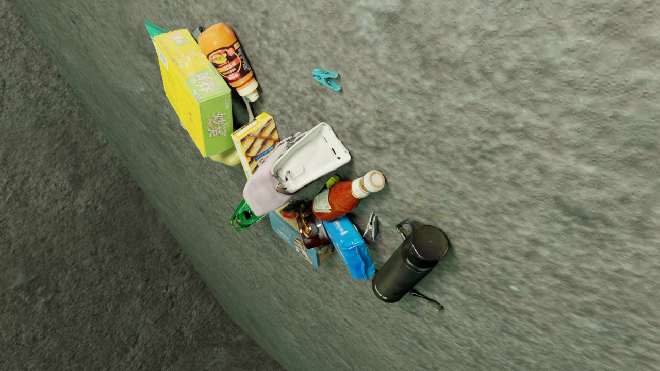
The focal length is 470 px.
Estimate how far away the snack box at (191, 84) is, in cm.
94.0
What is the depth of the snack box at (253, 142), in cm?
97.1
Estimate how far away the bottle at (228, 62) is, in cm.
86.1
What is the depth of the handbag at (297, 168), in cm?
85.1
